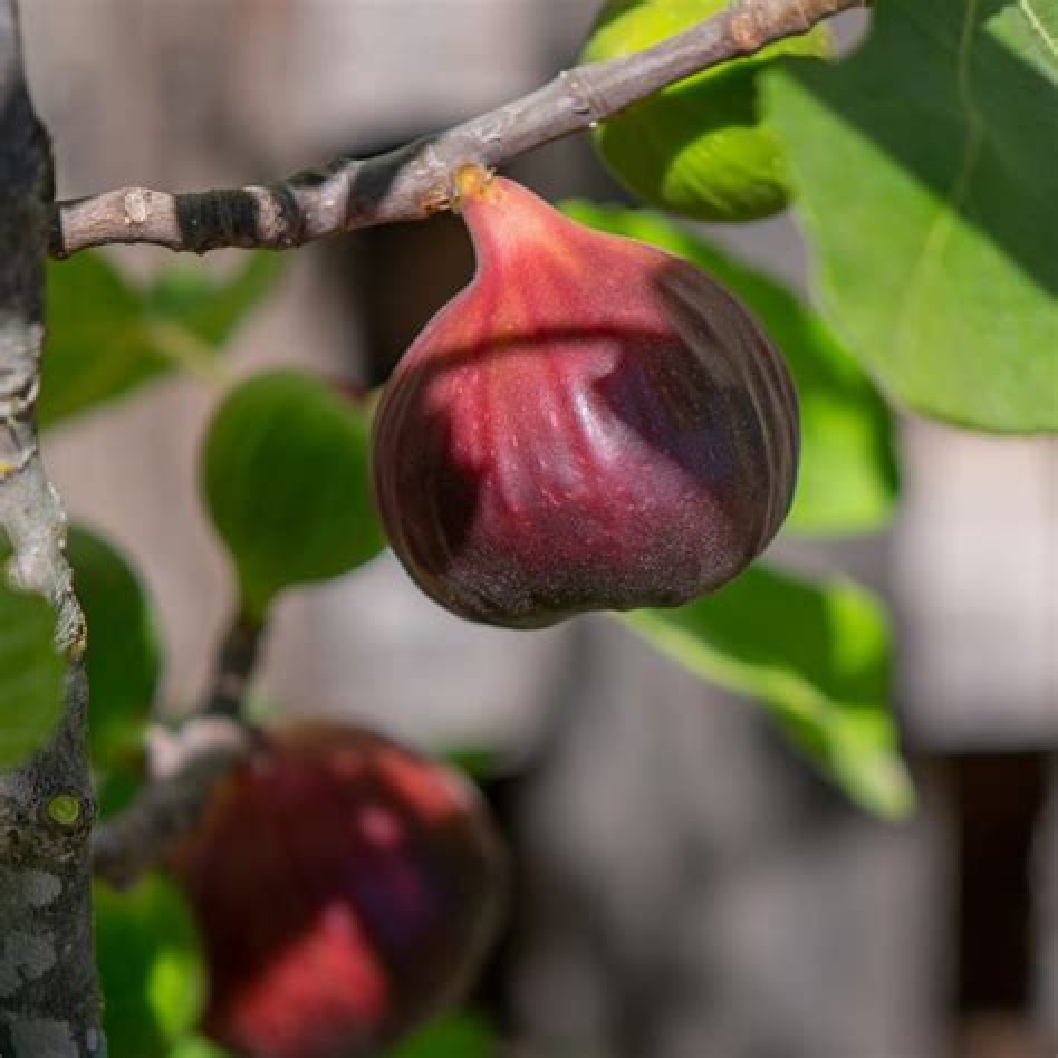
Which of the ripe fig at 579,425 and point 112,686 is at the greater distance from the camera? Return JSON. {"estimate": "point 112,686"}
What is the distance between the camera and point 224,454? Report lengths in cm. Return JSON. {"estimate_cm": 47.9}
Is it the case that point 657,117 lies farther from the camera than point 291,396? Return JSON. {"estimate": false}
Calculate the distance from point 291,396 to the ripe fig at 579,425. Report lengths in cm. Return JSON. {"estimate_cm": 11.7}
